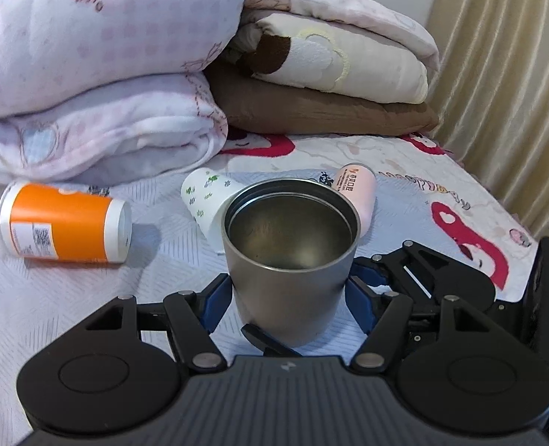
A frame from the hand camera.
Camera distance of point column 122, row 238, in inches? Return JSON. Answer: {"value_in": 8.8}
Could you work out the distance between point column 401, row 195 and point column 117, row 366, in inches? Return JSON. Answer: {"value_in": 19.6}
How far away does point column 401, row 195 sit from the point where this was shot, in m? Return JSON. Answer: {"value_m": 0.464}
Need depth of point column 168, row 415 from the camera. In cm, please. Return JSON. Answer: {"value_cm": 4.2}
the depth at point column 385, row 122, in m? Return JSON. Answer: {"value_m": 0.634}
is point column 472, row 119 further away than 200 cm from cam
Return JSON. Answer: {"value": false}
